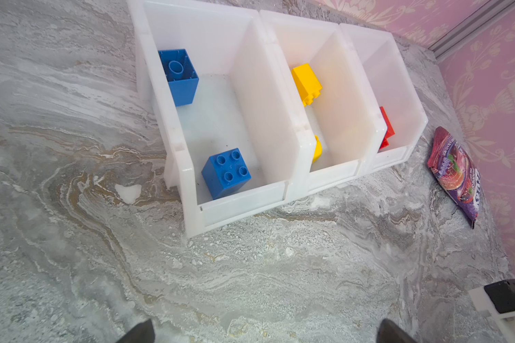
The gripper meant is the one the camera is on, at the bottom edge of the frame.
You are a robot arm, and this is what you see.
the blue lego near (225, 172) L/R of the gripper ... left
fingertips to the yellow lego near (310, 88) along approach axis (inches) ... 11
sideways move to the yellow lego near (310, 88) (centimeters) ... right: 6
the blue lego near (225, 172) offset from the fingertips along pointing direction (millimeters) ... 140
